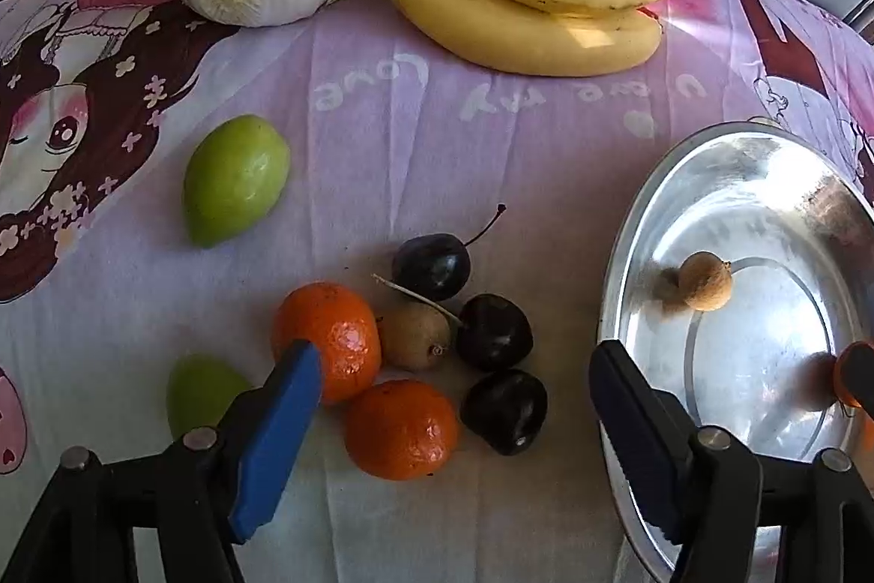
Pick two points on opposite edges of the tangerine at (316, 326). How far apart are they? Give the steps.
Physical span ≈ 3.8 cm
Opposite edges: (285, 298), (374, 380)
Span in pixels = √((374 − 285)² + (380 − 298)²) = 121 px
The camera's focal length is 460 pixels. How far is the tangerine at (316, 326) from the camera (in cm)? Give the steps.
Distance from the camera = focal length × physical span / span in pixels = 460 × 3.8 / 121 = 14.4 cm
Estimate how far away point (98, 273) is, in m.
0.154
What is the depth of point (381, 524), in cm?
13.8
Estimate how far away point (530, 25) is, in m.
0.203
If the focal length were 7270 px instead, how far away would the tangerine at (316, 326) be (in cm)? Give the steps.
Distance from the camera = focal length × physical span / span in pixels = 7270 × 3.8 / 121 = 228.3 cm
